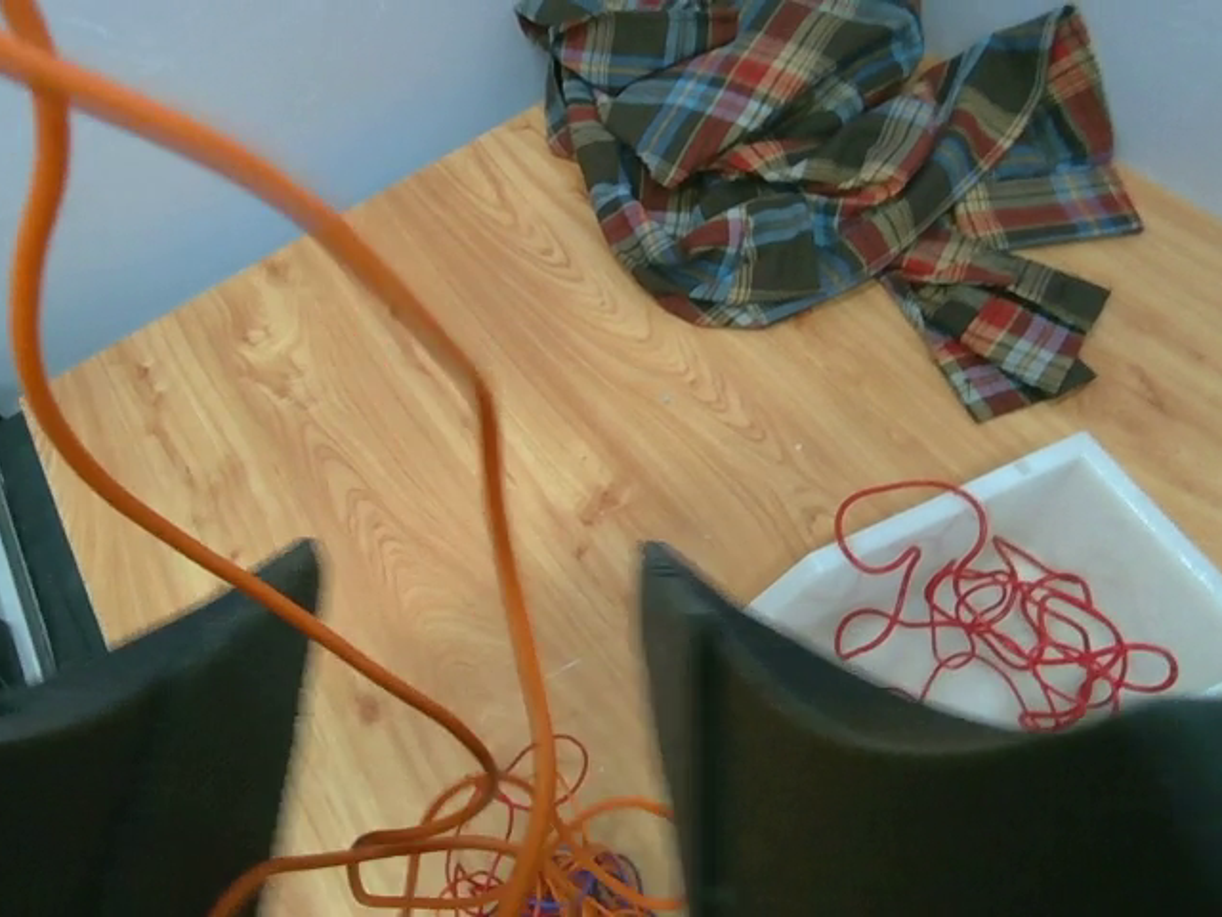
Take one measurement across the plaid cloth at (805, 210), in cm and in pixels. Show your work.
Real size ≈ 33.8 cm
Opposite edges: (596, 210), (1135, 210)
Size in the image = 1135 - 596 = 539 px
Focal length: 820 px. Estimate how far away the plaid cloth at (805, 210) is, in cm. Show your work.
Distance = focal length × real size / size in the image = 820 × 33.8 / 539 = 51.4 cm
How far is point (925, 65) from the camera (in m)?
0.601
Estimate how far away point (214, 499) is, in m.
0.518
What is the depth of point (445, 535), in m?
0.480
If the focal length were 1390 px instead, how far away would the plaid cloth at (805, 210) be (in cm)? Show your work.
Distance = focal length × real size / size in the image = 1390 × 33.8 / 539 = 87.2 cm
